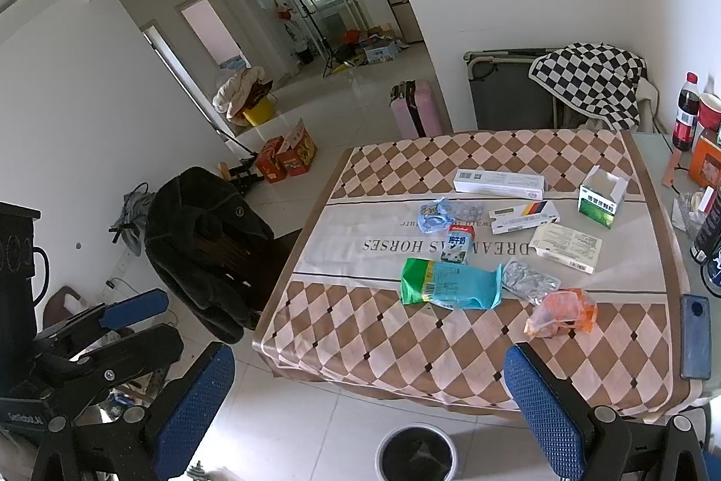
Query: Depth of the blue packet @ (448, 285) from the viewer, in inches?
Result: 23.8 inches.
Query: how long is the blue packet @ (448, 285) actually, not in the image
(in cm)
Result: 19.6 centimetres.
